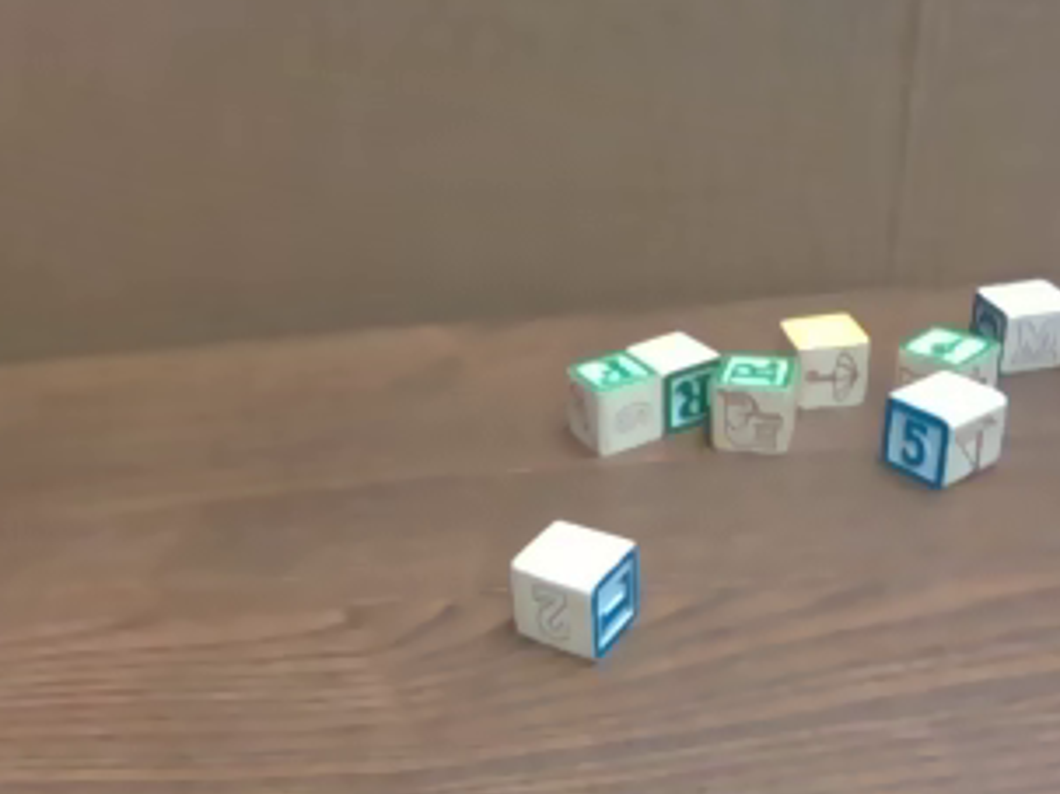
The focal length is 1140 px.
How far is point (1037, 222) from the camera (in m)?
0.565
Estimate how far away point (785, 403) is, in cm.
44.6
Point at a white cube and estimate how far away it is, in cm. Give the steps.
Pixel: (578, 582)
Endpoints: (513, 568), (640, 610)
Size in pixels = sqrt((640 - 513)^2 + (610 - 568)^2) = 134 px
Actual size ≈ 4.4 cm
Depth = focal length * actual size / size in pixels = 1140 * 4.4 / 134 = 37.4 cm
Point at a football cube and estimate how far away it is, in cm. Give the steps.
Pixel: (942, 410)
Endpoints: (885, 415), (997, 443)
Size in pixels = sqrt((997 - 885)^2 + (443 - 415)^2) = 115 px
Actual size ≈ 4.0 cm
Depth = focal length * actual size / size in pixels = 1140 * 4.0 / 115 = 39.7 cm
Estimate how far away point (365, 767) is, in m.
0.337
